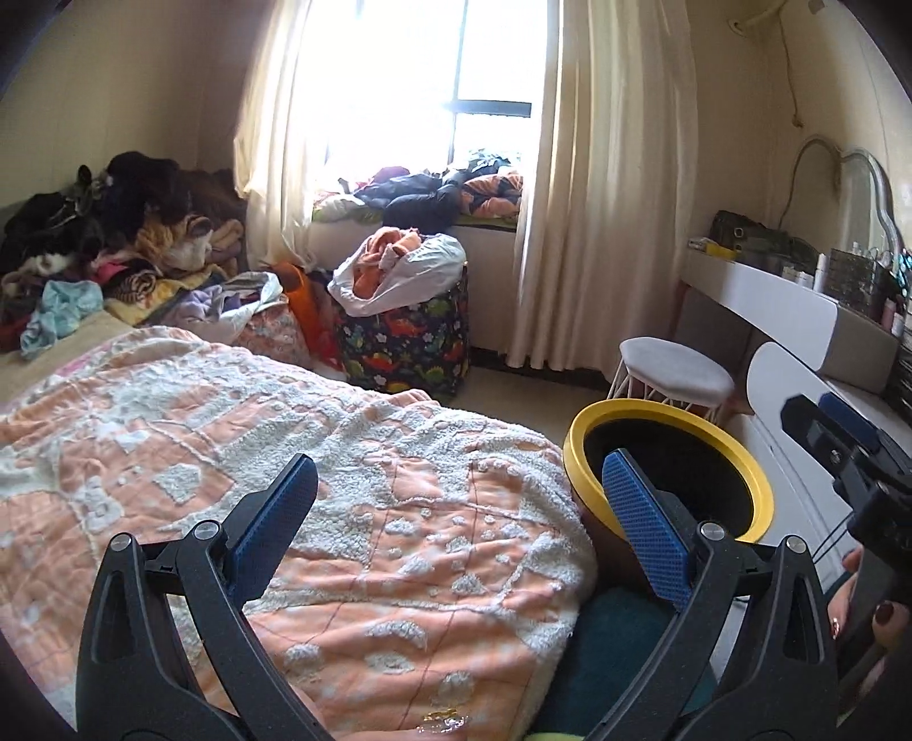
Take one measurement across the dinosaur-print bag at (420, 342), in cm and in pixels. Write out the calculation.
Actual span ≈ 49.9 cm
Endpoints: (343, 364), (467, 329)
Span in the image = √((467 - 343)² + (364 - 329)²) = 129 px
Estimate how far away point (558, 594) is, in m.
0.224
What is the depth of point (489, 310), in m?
1.493
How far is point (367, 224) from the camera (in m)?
1.548
